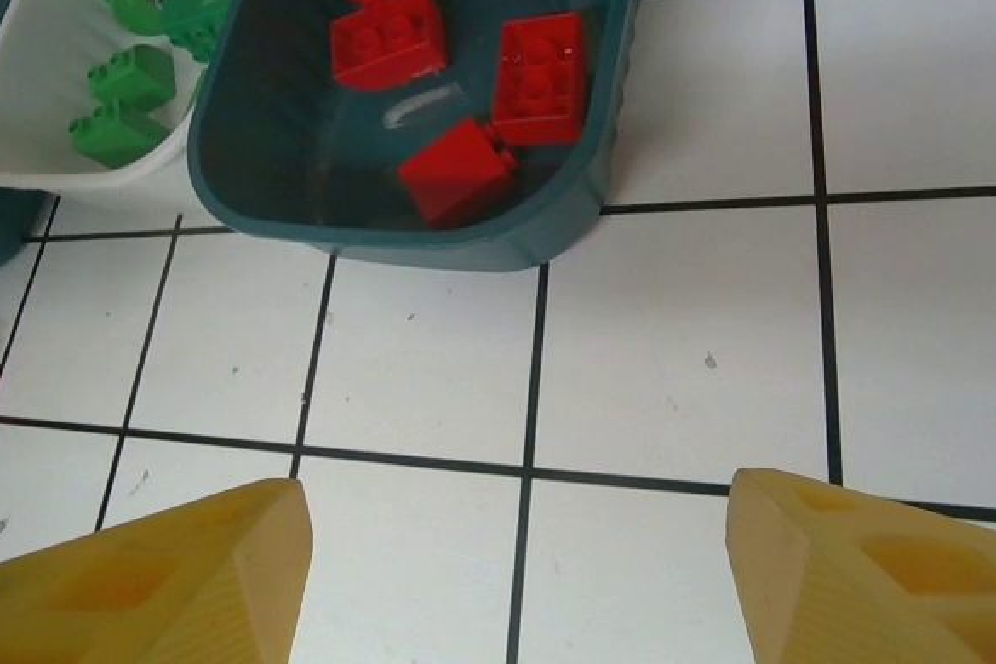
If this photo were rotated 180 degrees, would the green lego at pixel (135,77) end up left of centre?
No.
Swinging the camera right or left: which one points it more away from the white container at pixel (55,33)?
Right.
